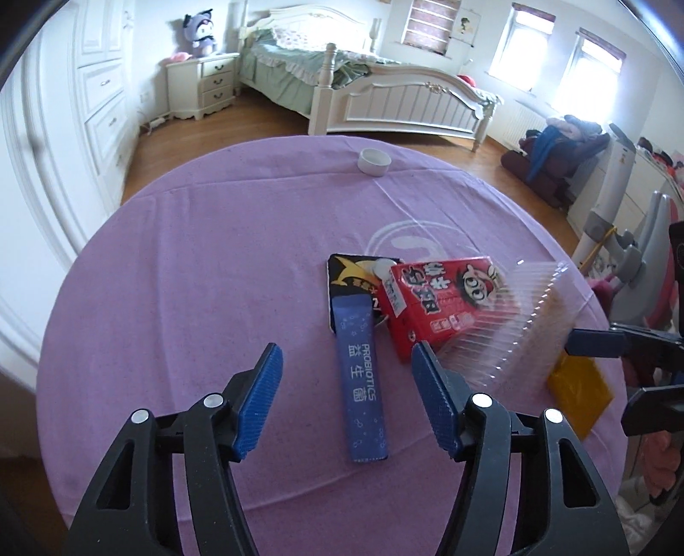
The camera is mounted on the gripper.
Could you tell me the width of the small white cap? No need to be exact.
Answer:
~0.04m
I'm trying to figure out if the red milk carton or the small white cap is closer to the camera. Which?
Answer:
The red milk carton
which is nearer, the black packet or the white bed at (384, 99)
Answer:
The black packet
